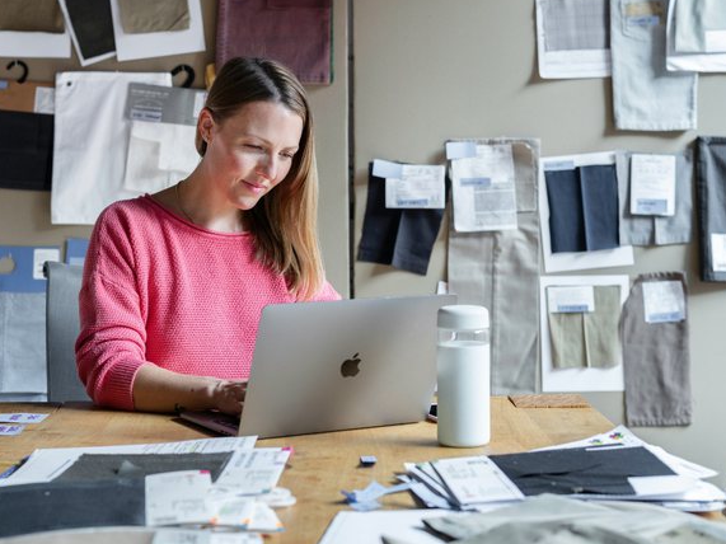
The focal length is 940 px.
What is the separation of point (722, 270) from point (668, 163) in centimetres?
33

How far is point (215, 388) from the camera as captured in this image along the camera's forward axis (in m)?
1.43

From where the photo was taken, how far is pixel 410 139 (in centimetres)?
259

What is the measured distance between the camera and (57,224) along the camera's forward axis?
258cm

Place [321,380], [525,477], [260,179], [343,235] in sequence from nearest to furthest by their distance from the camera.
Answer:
[525,477], [321,380], [260,179], [343,235]

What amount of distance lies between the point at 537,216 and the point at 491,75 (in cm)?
41

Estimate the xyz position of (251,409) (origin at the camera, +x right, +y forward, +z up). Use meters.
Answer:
(-0.15, 1.28, -0.19)

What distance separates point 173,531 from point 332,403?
50 centimetres

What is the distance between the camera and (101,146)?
2.59 metres

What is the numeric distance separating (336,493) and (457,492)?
0.14 meters

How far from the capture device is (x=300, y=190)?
1.87 m

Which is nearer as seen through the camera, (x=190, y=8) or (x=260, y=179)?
(x=260, y=179)

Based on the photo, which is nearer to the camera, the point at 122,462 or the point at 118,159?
the point at 122,462

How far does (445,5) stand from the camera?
2.59 meters

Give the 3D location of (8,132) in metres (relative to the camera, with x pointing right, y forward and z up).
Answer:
(-0.99, 2.58, 0.39)

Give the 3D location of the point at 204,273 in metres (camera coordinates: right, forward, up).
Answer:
(-0.30, 1.77, 0.00)

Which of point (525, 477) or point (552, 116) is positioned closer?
point (525, 477)

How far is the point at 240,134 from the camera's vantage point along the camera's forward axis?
5.65 feet

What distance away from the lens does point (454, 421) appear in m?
1.26

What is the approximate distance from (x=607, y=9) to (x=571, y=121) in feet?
1.07

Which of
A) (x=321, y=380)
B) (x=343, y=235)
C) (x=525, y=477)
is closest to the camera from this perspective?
(x=525, y=477)

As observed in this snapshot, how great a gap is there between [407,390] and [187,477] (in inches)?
18.6

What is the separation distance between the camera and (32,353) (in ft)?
8.58
